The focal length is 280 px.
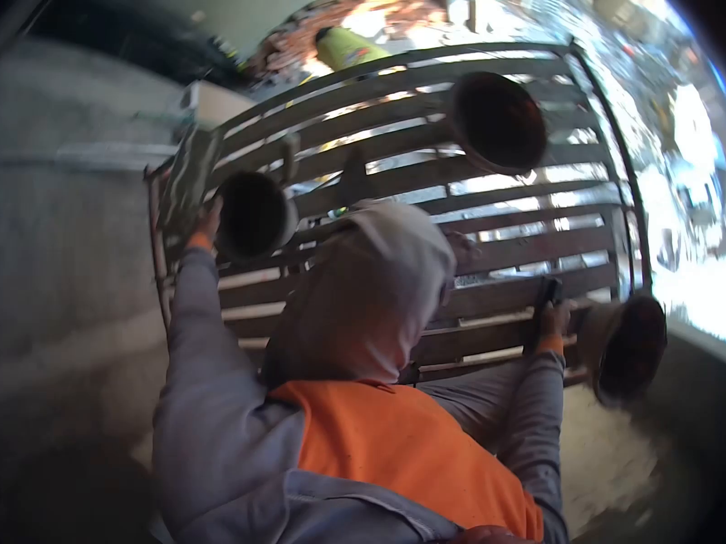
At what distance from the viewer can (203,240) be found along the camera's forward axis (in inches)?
18.87

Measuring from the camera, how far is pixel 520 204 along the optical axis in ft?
1.996

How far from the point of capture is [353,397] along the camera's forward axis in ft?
0.772

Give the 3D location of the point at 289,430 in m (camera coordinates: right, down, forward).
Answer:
(-0.053, 0.118, 0.178)

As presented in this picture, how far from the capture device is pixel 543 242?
23.60 inches

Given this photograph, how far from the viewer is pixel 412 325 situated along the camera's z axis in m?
0.244

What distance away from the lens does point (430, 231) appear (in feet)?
0.811

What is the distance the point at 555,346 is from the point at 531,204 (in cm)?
36.0

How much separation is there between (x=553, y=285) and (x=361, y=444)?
0.611 meters

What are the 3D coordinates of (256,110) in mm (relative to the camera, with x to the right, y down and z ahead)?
(-343, -541, 763)

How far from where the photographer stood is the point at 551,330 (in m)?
0.462

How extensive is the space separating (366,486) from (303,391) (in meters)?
0.109

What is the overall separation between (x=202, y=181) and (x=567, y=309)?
1.122m

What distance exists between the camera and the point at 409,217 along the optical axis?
24.4 centimetres

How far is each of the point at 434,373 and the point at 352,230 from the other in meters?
0.562

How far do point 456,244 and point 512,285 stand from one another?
0.574ft

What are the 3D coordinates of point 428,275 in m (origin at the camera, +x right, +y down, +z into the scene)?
(0.055, 0.002, 0.230)

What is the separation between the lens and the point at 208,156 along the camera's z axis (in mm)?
789
